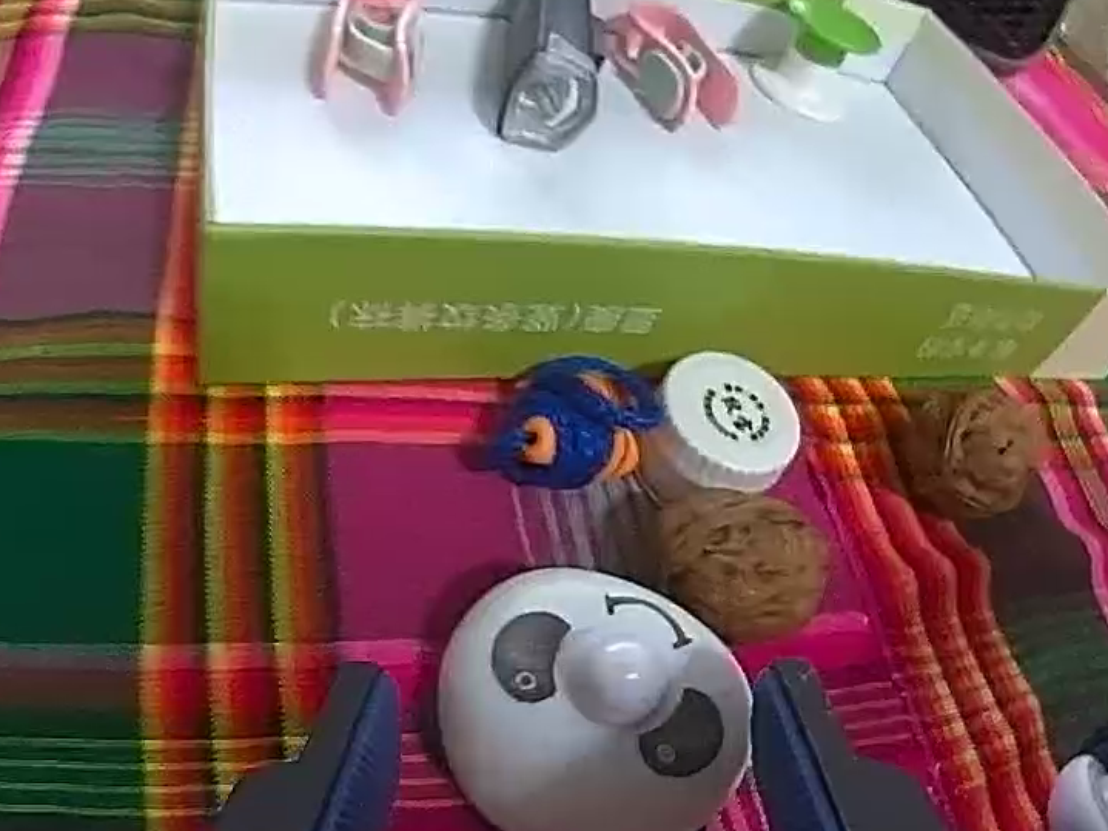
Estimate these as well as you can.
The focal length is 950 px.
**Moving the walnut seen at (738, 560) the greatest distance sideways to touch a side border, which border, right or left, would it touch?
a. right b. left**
b. left

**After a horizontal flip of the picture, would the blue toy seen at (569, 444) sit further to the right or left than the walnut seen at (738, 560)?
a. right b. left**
a. right

